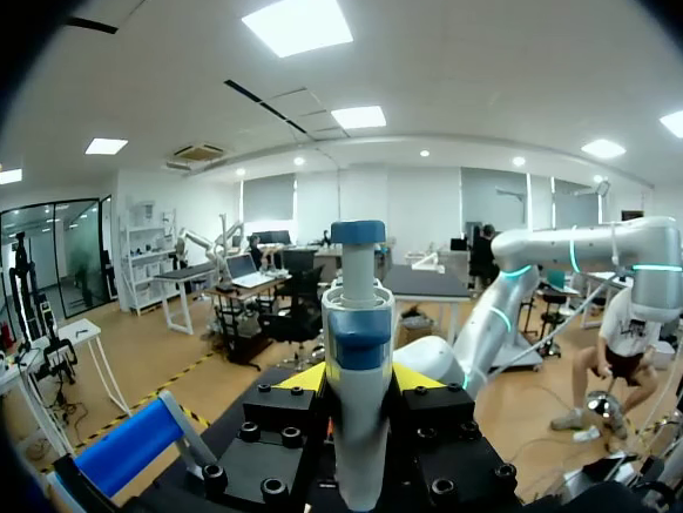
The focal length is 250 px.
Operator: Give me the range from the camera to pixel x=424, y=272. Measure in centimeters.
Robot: 241.0 cm
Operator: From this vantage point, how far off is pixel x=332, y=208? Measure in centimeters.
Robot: 537.9 cm
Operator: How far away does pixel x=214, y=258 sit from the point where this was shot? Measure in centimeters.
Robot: 259.3 cm
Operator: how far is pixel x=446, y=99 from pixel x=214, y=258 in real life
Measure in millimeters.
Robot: 3092 mm
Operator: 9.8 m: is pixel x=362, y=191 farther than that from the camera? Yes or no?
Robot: no
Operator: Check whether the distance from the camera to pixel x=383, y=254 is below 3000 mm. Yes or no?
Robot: no
